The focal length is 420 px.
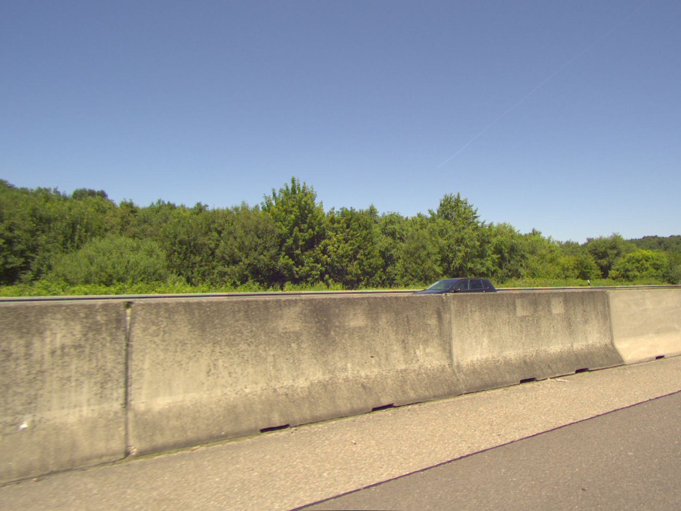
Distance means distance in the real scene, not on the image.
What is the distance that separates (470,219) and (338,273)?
2466 centimetres

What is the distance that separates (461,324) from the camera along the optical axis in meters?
5.25

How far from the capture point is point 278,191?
142 ft

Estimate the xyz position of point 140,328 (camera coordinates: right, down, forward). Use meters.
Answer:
(-1.64, 0.58, 3.50)

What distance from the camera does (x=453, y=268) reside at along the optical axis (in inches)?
2219

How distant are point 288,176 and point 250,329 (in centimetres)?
3906

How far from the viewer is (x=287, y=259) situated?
130 feet

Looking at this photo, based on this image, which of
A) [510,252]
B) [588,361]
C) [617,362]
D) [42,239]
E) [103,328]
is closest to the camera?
[103,328]

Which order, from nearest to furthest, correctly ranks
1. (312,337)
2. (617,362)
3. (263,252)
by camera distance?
(312,337), (617,362), (263,252)

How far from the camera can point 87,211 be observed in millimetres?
36372

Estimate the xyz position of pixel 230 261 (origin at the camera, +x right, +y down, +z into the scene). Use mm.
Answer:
(-10180, 548, 39156)

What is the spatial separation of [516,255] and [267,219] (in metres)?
36.8

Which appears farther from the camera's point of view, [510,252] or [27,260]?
[510,252]

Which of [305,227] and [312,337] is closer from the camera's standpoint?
[312,337]

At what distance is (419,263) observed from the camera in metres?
49.2

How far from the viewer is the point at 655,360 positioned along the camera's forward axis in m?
6.73

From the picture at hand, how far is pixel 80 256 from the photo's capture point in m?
26.7

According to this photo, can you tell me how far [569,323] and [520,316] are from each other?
1.17m

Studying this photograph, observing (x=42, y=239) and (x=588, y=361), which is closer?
(x=588, y=361)

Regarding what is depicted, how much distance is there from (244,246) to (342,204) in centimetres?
1119

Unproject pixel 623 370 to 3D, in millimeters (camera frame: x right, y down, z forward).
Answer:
(4143, 1616, 5989)

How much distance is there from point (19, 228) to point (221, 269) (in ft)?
51.3

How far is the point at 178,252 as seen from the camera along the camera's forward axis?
120ft
